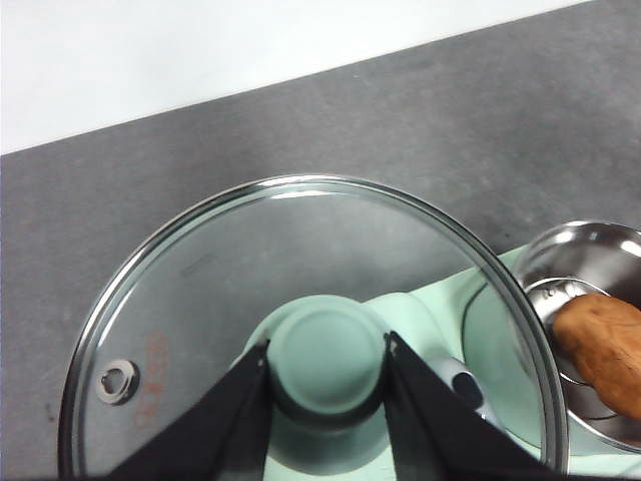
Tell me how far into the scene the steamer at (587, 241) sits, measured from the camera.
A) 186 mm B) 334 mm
B
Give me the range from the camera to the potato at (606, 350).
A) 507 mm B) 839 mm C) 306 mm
C
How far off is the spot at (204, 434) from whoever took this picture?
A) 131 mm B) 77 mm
B
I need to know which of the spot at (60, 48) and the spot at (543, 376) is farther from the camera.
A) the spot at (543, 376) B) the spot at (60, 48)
B
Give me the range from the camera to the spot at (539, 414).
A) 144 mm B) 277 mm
A
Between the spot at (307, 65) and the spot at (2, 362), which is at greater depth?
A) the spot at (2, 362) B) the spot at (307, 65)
B
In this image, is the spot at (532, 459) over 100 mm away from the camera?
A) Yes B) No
B
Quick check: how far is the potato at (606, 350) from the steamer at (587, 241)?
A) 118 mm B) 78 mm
B
